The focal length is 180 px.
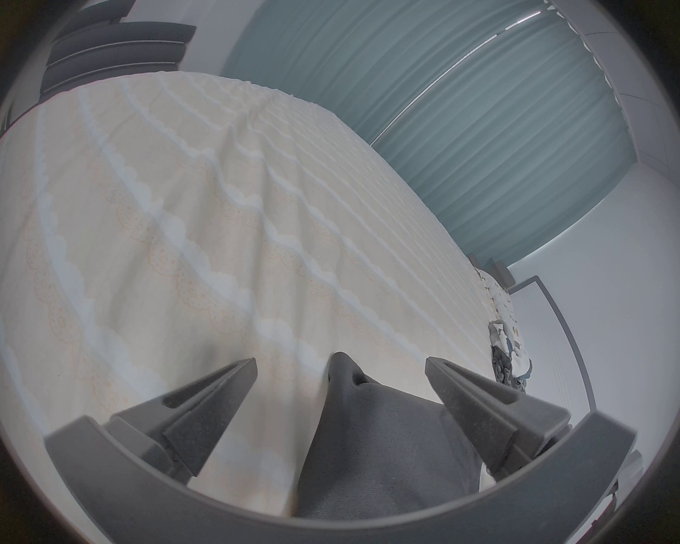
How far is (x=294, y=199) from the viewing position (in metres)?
0.204

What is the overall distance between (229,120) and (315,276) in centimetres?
26.4

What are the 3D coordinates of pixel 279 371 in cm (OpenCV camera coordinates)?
(-3.7, 6.2, 10.4)

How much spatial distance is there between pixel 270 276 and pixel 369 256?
15.0 centimetres

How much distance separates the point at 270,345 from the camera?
109 millimetres

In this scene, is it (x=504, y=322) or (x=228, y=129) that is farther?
(x=504, y=322)

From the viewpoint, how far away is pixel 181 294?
0.285 ft

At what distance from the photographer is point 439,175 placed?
1214 mm

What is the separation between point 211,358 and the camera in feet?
0.271

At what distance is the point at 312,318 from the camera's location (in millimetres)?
142

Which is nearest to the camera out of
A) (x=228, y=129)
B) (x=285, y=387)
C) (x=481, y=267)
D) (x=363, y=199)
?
(x=285, y=387)

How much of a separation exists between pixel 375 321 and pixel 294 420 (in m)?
0.127

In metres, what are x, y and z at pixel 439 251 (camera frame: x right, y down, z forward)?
(0.357, -0.073, 0.603)

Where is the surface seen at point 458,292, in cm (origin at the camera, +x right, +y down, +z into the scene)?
(36.9, 6.4, 50.8)

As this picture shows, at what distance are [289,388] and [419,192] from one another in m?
1.585

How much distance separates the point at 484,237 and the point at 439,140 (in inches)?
36.43

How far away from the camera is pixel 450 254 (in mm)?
743

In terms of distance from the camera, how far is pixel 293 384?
0.105 meters

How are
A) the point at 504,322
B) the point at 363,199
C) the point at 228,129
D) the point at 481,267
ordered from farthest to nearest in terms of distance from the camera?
the point at 481,267
the point at 504,322
the point at 363,199
the point at 228,129

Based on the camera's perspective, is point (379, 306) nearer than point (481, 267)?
Yes

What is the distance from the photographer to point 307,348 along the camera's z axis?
0.126 meters

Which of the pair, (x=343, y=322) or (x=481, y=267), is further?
(x=481, y=267)

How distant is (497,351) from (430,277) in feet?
1.441
